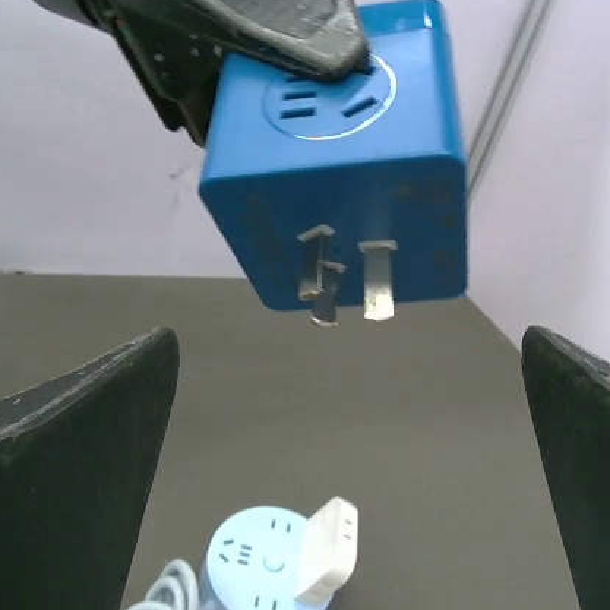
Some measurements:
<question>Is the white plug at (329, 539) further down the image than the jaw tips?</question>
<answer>Yes.</answer>
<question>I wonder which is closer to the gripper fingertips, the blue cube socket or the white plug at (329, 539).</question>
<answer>The blue cube socket.</answer>
